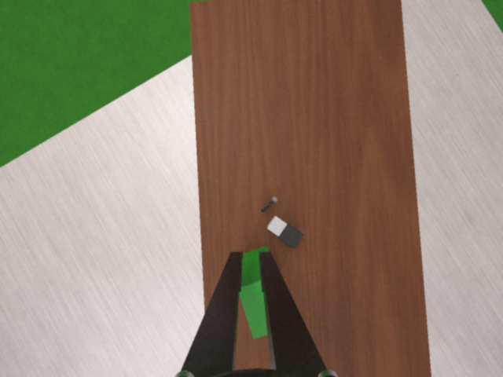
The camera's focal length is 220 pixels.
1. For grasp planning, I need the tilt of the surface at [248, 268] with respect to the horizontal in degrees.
90°
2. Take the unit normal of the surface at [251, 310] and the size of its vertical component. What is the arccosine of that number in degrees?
0°
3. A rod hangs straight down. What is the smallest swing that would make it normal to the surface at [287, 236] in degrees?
1°
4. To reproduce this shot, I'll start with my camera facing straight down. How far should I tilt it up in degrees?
2°
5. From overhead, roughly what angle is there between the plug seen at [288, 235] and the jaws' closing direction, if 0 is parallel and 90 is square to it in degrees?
35°
